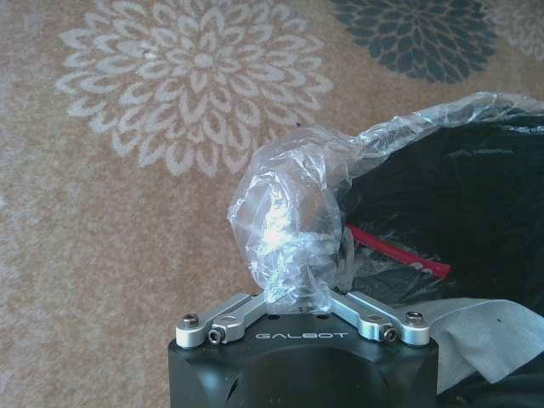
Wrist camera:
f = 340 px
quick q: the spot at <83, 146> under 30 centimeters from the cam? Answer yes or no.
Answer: no
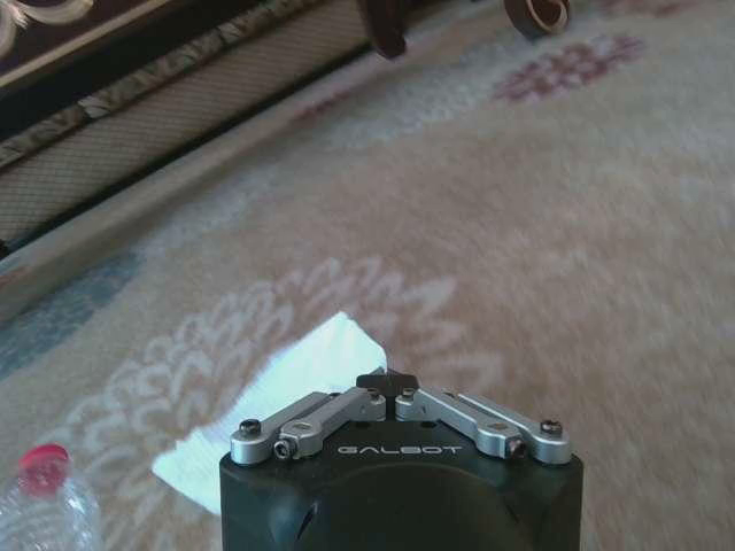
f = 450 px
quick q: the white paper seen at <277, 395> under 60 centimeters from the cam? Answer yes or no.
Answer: yes
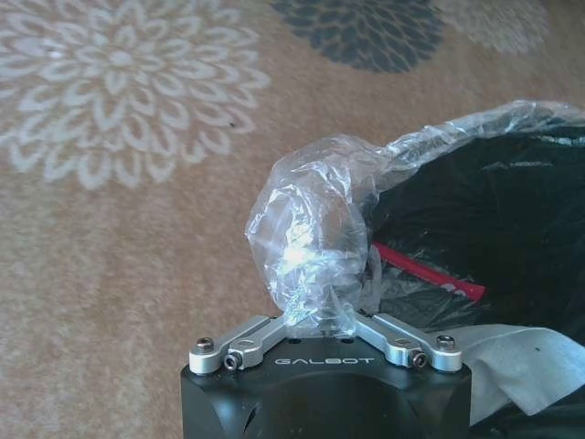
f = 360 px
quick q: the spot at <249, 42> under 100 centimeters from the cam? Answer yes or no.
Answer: yes
